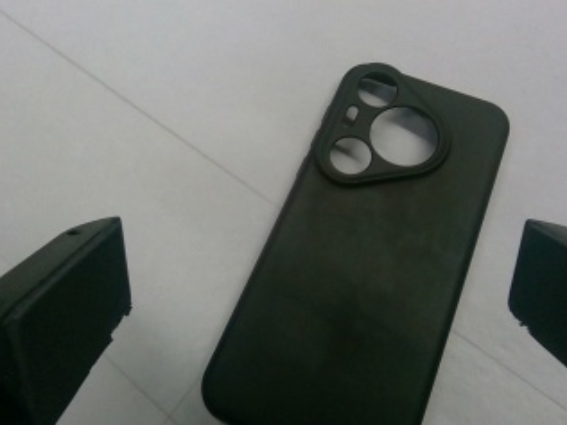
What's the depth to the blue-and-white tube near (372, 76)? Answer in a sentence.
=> This image doesn't seem to have a blue-and-white tube in it.
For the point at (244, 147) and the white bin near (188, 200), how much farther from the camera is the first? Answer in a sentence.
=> I can't tell, because I don't see any white bin.
